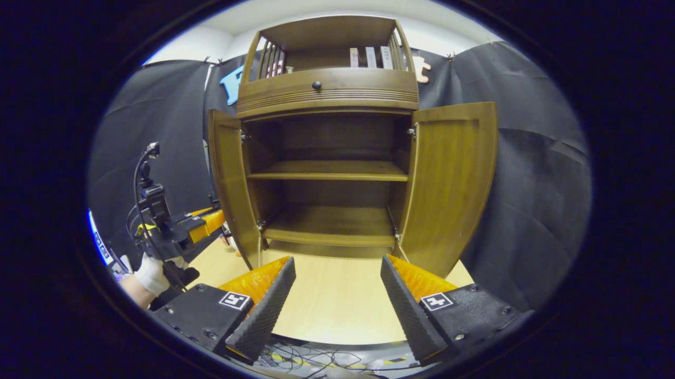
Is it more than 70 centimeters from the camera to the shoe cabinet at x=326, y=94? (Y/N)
N
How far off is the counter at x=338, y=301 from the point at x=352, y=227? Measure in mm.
360 millimeters
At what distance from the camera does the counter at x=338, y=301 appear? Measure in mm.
422 millimeters
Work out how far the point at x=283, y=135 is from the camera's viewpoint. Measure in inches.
31.3 inches
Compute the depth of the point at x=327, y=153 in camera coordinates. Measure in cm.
81.8 centimeters
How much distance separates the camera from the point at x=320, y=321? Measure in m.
0.340 meters
